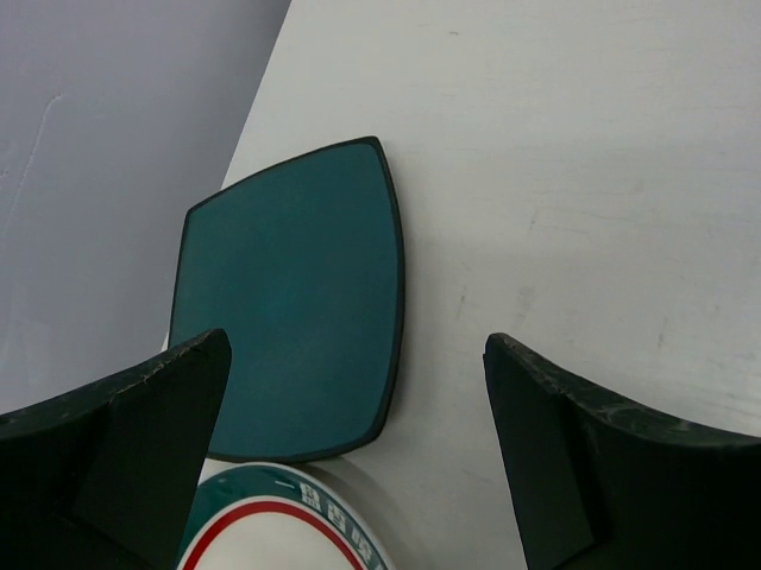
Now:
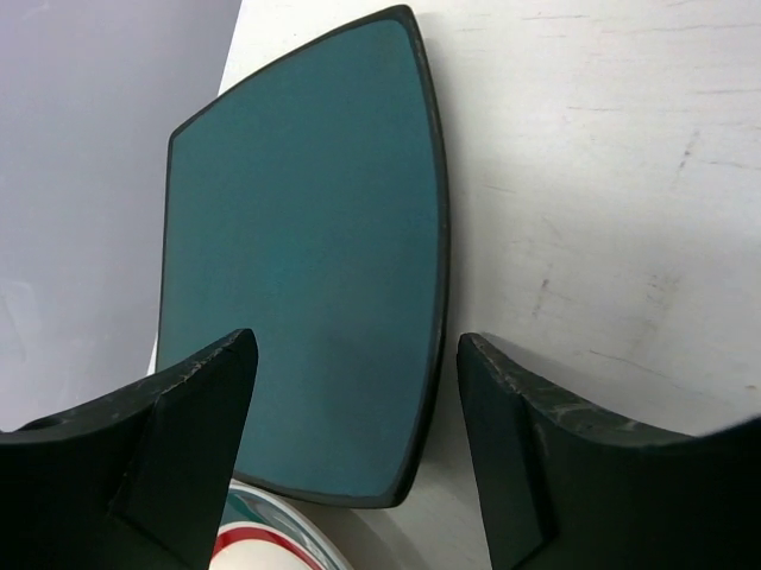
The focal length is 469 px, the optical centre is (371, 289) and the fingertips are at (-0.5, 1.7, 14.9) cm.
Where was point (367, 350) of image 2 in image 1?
[346, 348]
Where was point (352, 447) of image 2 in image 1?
[337, 413]
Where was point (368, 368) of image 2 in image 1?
[347, 359]
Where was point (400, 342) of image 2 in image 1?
[372, 338]
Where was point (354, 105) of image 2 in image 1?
[339, 194]
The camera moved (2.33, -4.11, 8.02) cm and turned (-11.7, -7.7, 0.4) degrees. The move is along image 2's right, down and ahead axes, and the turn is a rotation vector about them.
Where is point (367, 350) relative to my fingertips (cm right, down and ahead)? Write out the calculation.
In image 1: (346, 348)
Lens distortion: small
Corrected for the turn = (346, 348) rotated by (11.7, 7.7, -0.4) degrees = (409, 252)
Parallax in y = 252 - 350 = -98 px
Pixels from centre = 252 - 289 = -37 px
Depth = (focal length * move down - pixels from centre * move ahead) / parallax = (469 * (-4.11) - (-37) * 8.02) / (-98) = (-1927.59 - (-296.74)) / (-98) = -1630.85 / (-98) = 16.6 cm
Right of the camera = (x - centre x) * depth / focal length = (367 - 371) * 16.6 / 469 = -0.1 cm
Down from the camera = (y - centre y) * depth / focal length = (350 - 289) * 16.6 / 469 = 2.2 cm
Offset = (right, down, depth) - fingertips = (-0.1, 2.2, 16.6) - (-0.5, 1.7, 14.9) = (0.4, 0.5, 1.7) cm
Is that point where the fingertips would close? maybe
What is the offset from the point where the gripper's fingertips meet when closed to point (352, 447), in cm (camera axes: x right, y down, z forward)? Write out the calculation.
In image 1: (337, 413)
Lens distortion: small
Corrected for the turn = (337, 413) rotated by (11.7, 7.7, -0.4) degrees = (401, 314)
Parallax in y = 314 - 447 = -133 px
Pixels from centre = 314 - 289 = 25 px
Depth = (focal length * move down - pixels from centre * move ahead) / parallax = (469 * (-4.11) - 25 * 8.02) / (-133) = (-1927.59 - 200.5) / (-133) = -2128.09 / (-133) = 16.0 cm
Right of the camera = (x - centre x) * depth / focal length = (352 - 371) * 16.0 / 469 = -0.6 cm
Down from the camera = (y - centre y) * depth / focal length = (447 - 289) * 16.0 / 469 = 5.4 cm
Offset = (right, down, depth) - fingertips = (-0.6, 5.4, 16.0) - (-0.5, 1.7, 14.9) = (-0.1, 3.7, 1.1) cm
Is that point where the fingertips would close? no
